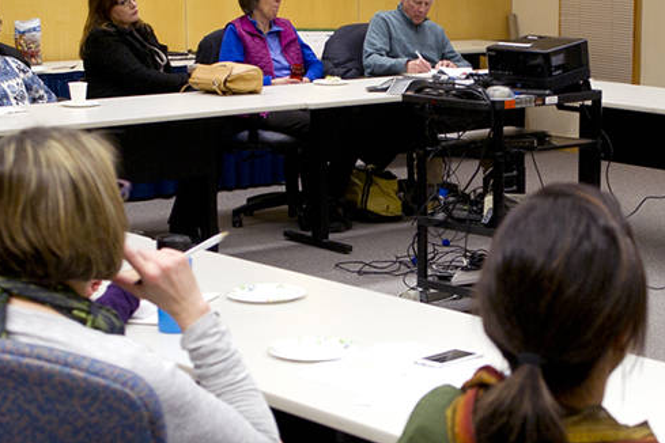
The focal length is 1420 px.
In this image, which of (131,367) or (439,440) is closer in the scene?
(439,440)

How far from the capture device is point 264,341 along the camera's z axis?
2.71m

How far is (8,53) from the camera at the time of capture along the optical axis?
6.48 metres

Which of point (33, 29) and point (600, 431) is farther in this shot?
point (33, 29)

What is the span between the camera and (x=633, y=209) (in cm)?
751

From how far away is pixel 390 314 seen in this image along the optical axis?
9.55 feet

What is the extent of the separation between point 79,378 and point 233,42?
561 cm

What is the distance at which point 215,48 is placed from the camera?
722 centimetres

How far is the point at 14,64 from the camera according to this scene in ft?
20.6

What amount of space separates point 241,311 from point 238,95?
3.62 metres

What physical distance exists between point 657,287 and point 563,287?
4.51 metres

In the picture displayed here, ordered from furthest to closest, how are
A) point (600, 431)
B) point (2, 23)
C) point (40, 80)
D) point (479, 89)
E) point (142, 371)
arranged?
1. point (2, 23)
2. point (40, 80)
3. point (479, 89)
4. point (142, 371)
5. point (600, 431)

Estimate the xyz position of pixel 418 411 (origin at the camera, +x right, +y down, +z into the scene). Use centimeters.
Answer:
(10, 21, 157)

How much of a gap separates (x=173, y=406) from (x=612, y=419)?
645 millimetres

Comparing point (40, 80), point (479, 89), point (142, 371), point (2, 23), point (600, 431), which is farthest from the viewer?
point (2, 23)

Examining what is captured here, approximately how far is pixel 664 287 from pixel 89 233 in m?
4.27

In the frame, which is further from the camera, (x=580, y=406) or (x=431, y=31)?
(x=431, y=31)

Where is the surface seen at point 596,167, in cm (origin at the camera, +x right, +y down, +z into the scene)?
(115, -23, 620)

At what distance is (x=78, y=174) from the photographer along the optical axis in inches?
76.2

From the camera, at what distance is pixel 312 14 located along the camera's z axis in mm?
9167

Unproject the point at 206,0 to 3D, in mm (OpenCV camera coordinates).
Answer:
(-774, -1351, 8677)

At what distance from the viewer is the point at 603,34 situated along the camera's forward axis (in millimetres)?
9237

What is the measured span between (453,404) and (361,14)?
8.01 meters
